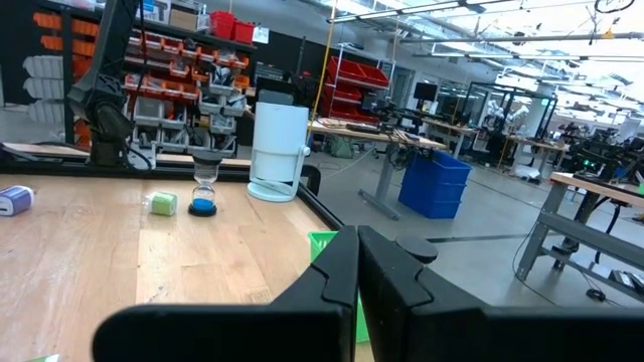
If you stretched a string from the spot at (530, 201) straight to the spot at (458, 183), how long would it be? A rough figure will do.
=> Approx. 2.0 meters
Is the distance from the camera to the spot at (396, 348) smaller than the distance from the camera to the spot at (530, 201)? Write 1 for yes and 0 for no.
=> 1
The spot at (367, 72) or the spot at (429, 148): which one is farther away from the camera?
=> The spot at (367, 72)
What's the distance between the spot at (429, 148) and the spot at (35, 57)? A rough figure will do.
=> Approx. 3.0 meters
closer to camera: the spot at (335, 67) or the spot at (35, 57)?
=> The spot at (35, 57)
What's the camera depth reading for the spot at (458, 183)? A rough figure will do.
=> Approx. 3.0 meters
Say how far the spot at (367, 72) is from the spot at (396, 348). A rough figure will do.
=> Approx. 4.3 meters
